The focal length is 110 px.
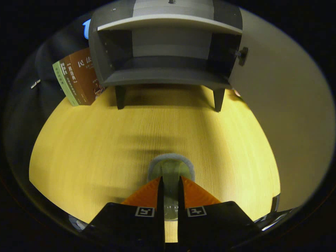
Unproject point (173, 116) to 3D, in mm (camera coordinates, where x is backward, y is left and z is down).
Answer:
(-327, -16, -32)

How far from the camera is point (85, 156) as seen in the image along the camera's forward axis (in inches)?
9.58

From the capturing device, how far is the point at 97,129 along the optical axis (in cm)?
30.3

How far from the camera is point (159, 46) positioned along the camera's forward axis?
1.334 ft

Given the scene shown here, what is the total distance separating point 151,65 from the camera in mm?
328

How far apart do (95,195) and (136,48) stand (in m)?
0.652

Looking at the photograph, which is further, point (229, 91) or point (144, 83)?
point (229, 91)

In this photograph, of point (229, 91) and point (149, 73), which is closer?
point (149, 73)

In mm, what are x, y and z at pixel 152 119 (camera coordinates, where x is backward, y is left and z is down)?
(-322, 44, -22)

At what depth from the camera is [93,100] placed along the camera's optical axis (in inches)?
15.85

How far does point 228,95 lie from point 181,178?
1.373 feet

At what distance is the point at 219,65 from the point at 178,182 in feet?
1.287

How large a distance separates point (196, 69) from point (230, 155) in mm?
299

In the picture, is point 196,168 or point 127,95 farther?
point 127,95

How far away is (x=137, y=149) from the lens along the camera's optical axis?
0.259m

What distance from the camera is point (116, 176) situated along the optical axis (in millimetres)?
213

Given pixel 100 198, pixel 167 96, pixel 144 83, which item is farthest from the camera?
pixel 167 96

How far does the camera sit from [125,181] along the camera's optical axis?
207 millimetres

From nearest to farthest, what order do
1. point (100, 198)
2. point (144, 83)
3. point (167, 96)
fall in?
point (100, 198) → point (144, 83) → point (167, 96)

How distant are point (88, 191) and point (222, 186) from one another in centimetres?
31.0

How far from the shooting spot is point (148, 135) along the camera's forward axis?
0.285 m

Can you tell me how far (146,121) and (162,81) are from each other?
0.132m

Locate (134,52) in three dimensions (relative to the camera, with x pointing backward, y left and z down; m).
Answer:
(-0.427, 0.165, -0.407)
